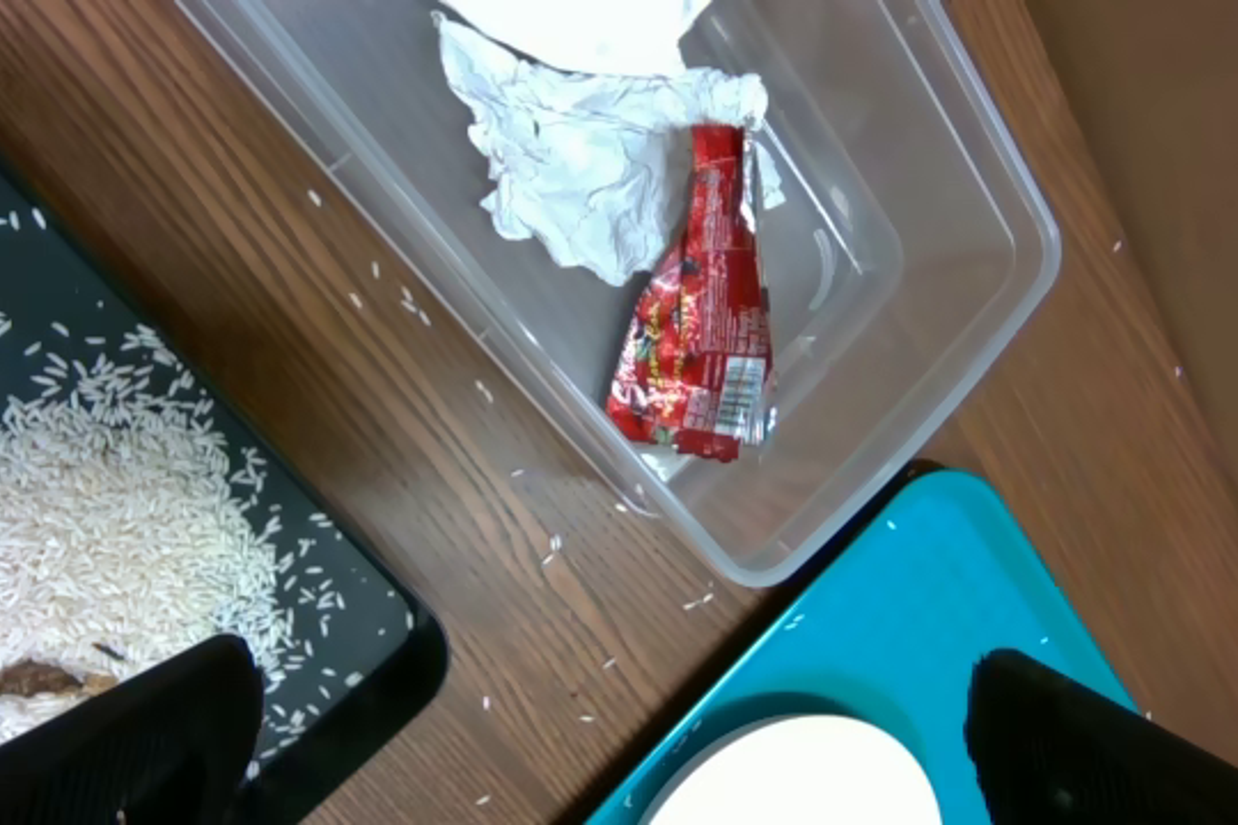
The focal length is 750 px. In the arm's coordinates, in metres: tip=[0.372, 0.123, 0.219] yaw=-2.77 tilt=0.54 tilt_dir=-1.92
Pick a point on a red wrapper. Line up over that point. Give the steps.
Red wrapper: at (693, 376)
Where the gripper would land: (411, 465)
Gap right in the picture ≈ 0.113 m
Gap up in the picture ≈ 0.036 m
Picture right, in the arm's axes = (cos(yaw), sin(yaw)) = (cos(-2.77), sin(-2.77)) = (-0.932, -0.363)
Picture up, in the arm's axes = (-sin(yaw), cos(yaw)) = (0.363, -0.932)
Move = gap right · picture right + gap up · picture up = 0.113 · (-0.932, -0.363) + 0.036 · (0.363, -0.932) = (-0.092, -0.075) m
Target = tip + move = (0.372, 0.123) + (-0.092, -0.075) = (0.280, 0.048) m
Length of the move = √((-0.092)² + (-0.075)²) = 0.119 m
Lined up already (within 0.02 m)? 0.119 ≥ 0.02, so no
